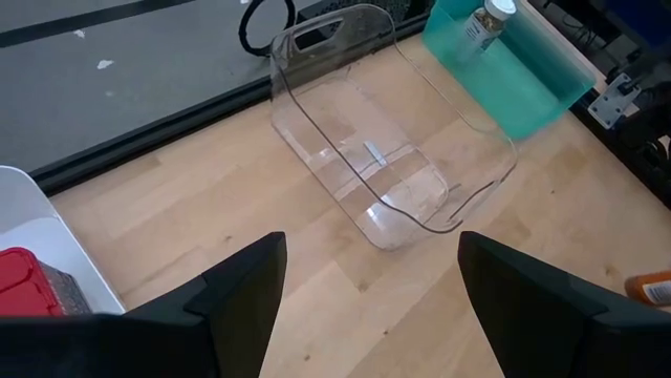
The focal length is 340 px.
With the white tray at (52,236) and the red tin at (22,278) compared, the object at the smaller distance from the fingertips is the red tin.
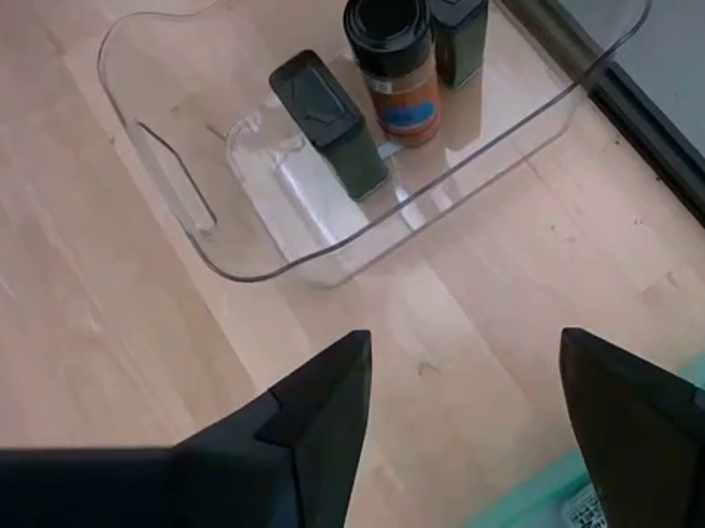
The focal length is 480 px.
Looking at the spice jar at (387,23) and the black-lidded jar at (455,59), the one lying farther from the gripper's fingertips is the black-lidded jar.
